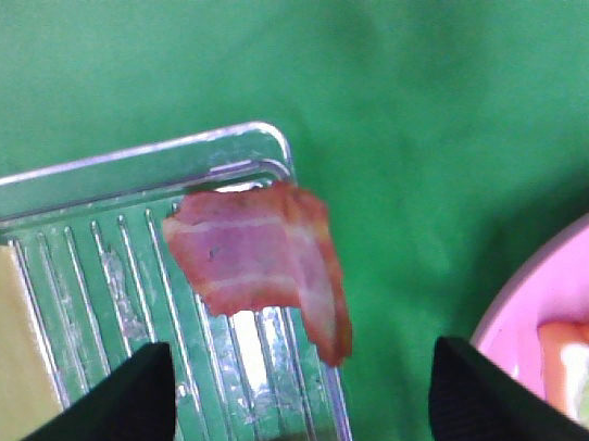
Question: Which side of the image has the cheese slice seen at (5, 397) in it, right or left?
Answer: Left.

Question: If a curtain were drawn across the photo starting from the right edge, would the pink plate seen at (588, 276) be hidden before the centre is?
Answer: Yes.

